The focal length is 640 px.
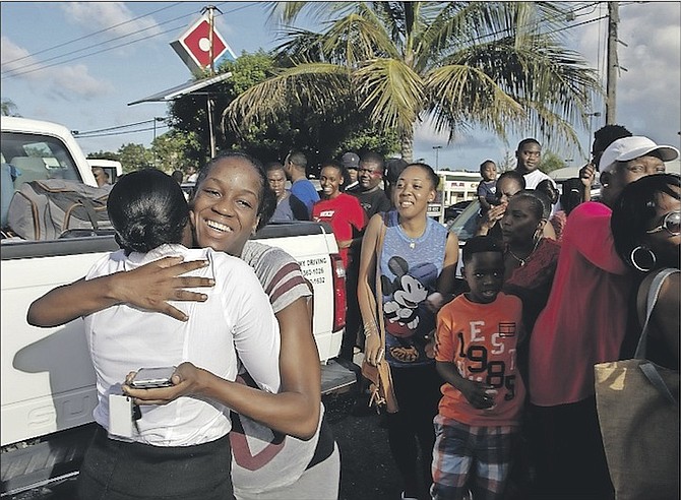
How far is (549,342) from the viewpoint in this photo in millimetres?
2430

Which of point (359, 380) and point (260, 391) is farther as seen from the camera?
point (359, 380)

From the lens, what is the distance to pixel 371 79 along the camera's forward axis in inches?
388

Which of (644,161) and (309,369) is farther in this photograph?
(644,161)

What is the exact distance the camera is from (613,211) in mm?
2035

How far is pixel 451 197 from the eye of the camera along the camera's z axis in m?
28.0

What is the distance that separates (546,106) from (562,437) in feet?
29.9

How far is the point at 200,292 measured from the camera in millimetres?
1522

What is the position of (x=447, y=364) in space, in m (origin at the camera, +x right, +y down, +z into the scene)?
(0.46, 0.50, 2.76)

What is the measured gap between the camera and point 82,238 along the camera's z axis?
2.72 m

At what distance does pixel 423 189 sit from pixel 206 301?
6.24 ft

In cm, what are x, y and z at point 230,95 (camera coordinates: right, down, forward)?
(-278, -391, 1611)

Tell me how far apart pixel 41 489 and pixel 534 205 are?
2.48 metres

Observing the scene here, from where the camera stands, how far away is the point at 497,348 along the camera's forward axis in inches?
106

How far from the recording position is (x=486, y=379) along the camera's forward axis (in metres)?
2.68

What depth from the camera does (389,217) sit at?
3.29 m

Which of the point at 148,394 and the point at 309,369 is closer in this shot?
the point at 148,394

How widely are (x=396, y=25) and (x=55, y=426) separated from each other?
10.0 m

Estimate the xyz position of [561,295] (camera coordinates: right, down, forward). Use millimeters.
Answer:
(820, 168, 2367)

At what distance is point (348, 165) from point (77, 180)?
8.92ft

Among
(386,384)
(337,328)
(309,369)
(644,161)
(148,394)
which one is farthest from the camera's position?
(337,328)

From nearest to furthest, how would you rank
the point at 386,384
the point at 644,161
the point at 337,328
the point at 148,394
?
1. the point at 148,394
2. the point at 644,161
3. the point at 386,384
4. the point at 337,328

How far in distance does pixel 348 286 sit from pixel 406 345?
167 cm
